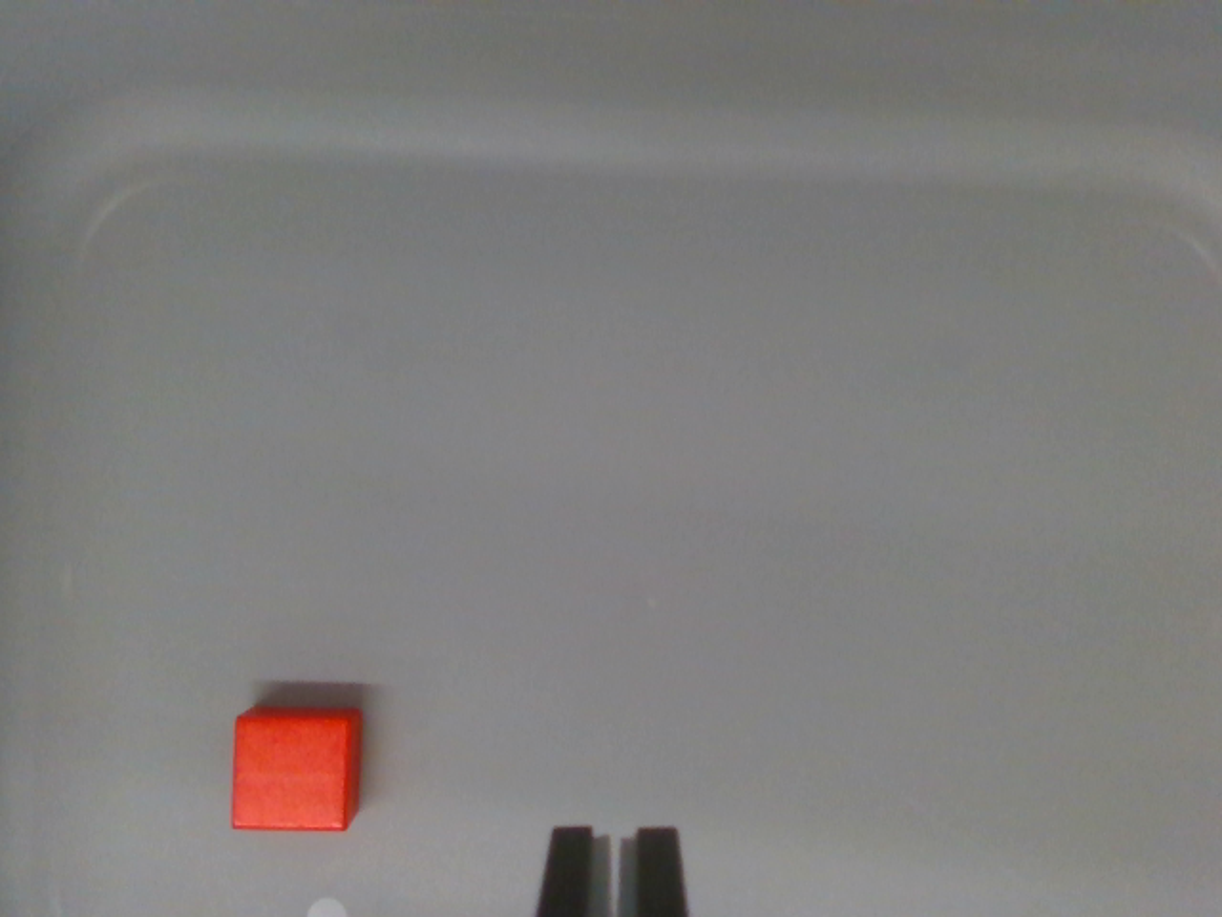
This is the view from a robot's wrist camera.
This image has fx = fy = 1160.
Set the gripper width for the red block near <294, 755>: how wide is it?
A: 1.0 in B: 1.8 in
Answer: B
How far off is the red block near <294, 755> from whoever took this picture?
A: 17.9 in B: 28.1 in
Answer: A
